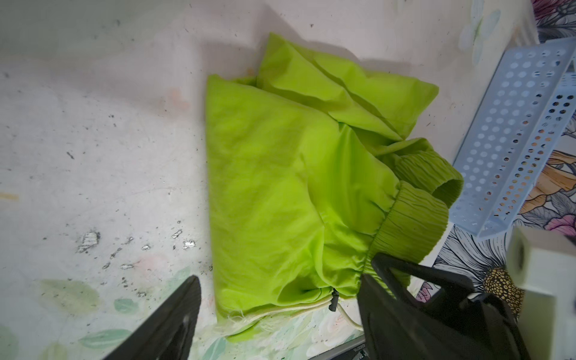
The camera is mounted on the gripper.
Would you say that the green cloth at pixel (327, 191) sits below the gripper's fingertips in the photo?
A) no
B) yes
A) no
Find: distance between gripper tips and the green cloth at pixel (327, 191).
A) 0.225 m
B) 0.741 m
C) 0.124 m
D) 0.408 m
C) 0.124 m
